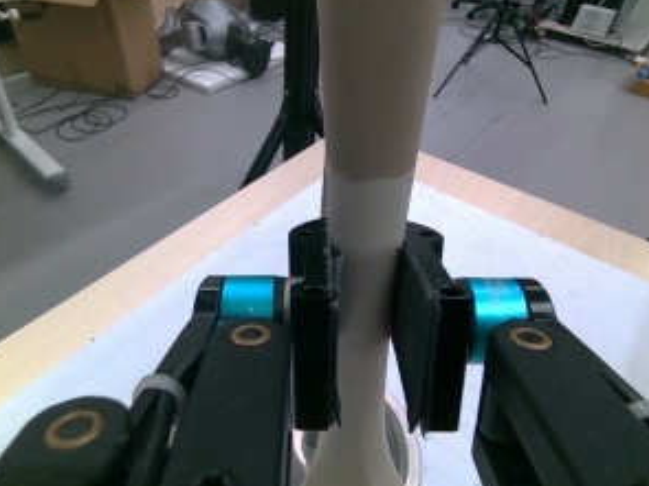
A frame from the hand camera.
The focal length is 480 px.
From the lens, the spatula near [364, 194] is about 0.09 metres away.
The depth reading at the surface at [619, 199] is 1.79 metres.
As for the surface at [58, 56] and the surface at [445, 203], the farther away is the surface at [58, 56].
